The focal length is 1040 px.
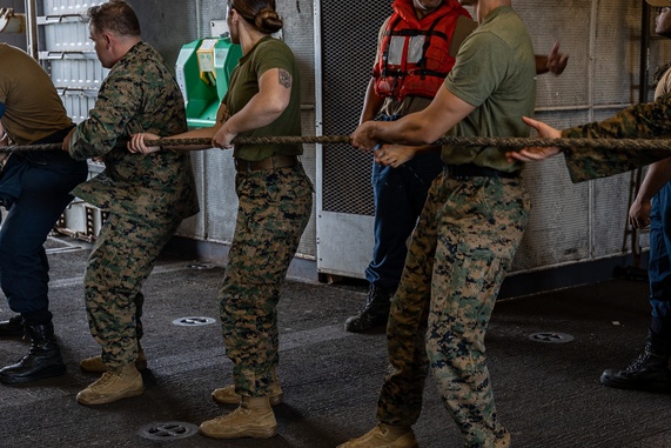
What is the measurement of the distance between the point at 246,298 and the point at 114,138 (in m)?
0.93

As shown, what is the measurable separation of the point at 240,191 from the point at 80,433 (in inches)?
47.6

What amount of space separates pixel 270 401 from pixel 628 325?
253 centimetres

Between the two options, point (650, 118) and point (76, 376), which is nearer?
point (650, 118)

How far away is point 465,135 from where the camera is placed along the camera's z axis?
11.4 feet

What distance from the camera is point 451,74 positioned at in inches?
133

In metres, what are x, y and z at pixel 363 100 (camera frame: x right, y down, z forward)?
(0.18, -0.79, 6.73)

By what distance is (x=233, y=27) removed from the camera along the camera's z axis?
4293 mm

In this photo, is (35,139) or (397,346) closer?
(397,346)

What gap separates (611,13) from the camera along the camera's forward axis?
23.4 feet

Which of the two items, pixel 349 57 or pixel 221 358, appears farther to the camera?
pixel 349 57

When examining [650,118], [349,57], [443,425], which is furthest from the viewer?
[349,57]

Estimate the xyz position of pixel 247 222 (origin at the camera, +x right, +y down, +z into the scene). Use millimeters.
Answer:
(-362, -4, 4289)

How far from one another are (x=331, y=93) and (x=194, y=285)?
1676 mm

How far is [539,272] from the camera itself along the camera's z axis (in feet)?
23.0

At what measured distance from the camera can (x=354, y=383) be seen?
16.4ft

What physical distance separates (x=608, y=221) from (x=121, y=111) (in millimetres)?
4079

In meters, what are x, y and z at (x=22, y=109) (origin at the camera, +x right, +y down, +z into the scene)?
(-1.55, -0.56, 5.19)

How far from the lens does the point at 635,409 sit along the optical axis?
15.1 ft

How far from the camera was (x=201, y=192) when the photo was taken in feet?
27.2

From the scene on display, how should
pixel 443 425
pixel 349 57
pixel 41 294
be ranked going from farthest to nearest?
pixel 349 57 > pixel 41 294 > pixel 443 425

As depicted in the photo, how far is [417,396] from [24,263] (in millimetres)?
2236

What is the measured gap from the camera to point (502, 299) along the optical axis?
6762 millimetres
